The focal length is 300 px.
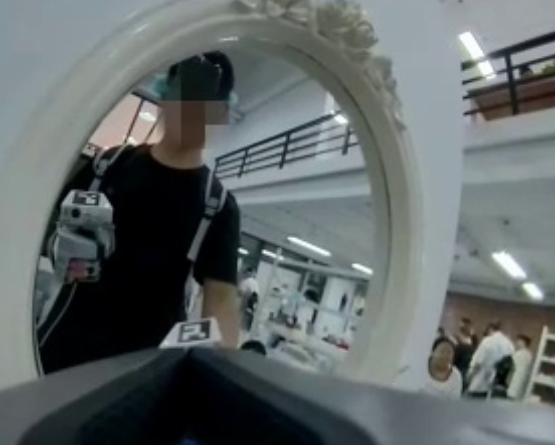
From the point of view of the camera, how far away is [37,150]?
17.4 centimetres

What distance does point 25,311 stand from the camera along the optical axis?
18.6 cm

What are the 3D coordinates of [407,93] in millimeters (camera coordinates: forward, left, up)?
(531, -242, 222)

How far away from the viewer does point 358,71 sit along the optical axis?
0.393 metres

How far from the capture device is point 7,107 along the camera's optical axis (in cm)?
16.4

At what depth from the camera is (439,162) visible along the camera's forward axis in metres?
0.614

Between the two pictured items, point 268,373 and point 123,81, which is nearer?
point 268,373

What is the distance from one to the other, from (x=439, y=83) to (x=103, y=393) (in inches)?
31.37

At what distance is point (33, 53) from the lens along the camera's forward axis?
170 mm

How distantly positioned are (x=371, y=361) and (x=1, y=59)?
57.6 centimetres

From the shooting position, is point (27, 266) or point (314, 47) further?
point (314, 47)

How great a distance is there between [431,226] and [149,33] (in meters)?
0.562

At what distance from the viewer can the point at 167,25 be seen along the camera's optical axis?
0.757ft

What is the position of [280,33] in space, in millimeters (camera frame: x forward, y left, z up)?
(327, -14, 220)

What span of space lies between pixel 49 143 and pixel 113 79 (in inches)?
2.99

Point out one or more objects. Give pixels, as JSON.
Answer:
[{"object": "ornate mirror", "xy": [314, 268]}]

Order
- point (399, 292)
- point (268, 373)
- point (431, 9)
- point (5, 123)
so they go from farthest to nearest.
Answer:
point (431, 9), point (399, 292), point (5, 123), point (268, 373)

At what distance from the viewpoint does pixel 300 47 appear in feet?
1.177
